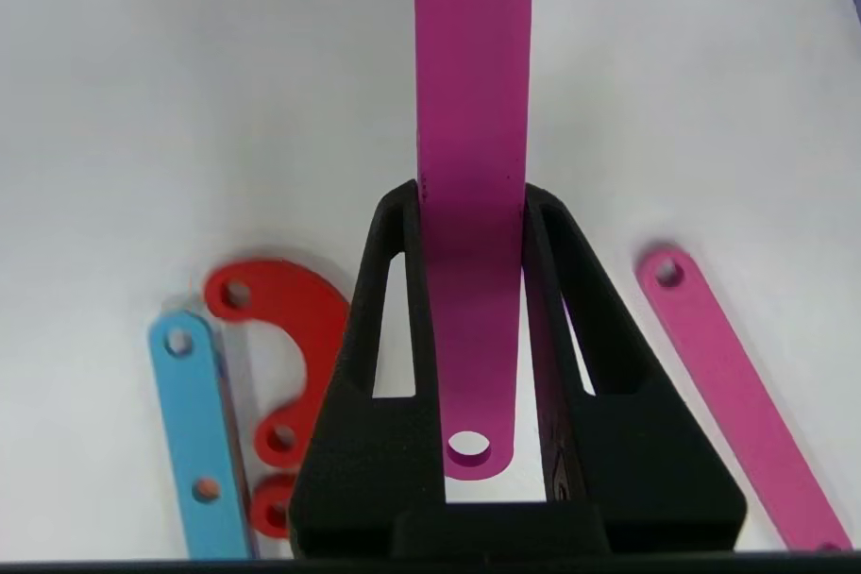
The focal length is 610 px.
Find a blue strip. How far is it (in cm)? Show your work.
Position in the image: (188, 367)
Edges: (168, 443), (228, 432)
Apparent span = √((228 − 168)² + (443 − 432)²) = 61 px
True span ≈ 2.0 cm
Depth = focal length × true span ÷ apparent span = 610 × 2.0 ÷ 61 = 20.0 cm
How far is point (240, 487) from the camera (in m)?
0.203
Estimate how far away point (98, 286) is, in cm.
20.5
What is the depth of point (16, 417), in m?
0.211
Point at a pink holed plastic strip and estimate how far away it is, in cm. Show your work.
Position in the image: (679, 294)
Edges: (716, 420), (766, 391)
Apparent span = √((766 − 716)² + (420 − 391)²) = 58 px
True span ≈ 1.9 cm
Depth = focal length × true span ÷ apparent span = 610 × 1.9 ÷ 58 = 20.0 cm
